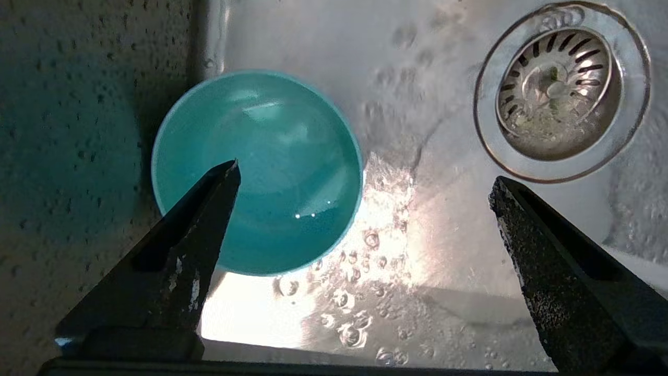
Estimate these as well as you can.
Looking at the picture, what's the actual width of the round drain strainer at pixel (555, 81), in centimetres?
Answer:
Around 7.3 centimetres, I'd say.
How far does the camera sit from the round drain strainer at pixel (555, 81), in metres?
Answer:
I'd estimate 0.234 metres.
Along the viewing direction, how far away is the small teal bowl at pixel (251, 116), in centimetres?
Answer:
Estimated at 21.9 centimetres.
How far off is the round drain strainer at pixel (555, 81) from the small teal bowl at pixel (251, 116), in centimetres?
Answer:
About 21.0 centimetres, straight-line.
